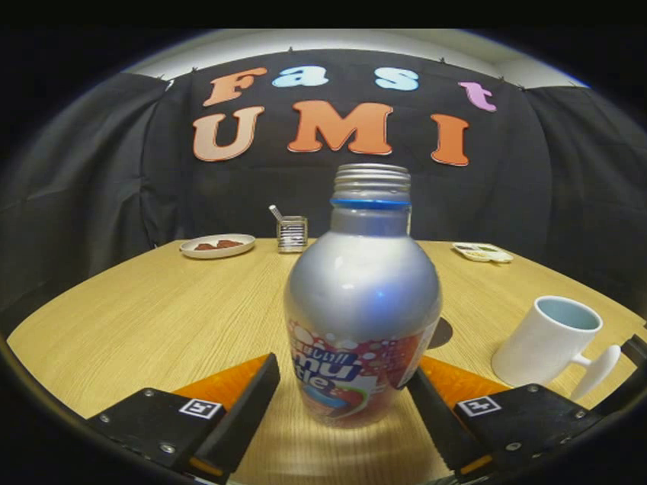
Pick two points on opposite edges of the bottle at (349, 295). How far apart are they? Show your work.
Real size ~ 6.3 cm
Edges: (285, 302), (440, 287)
Apparent size = sqrt((440 - 285)**2 + (302 - 287)**2) = 156 px
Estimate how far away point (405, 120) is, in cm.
60.8
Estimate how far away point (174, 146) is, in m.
0.634
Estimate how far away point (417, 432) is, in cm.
12.3
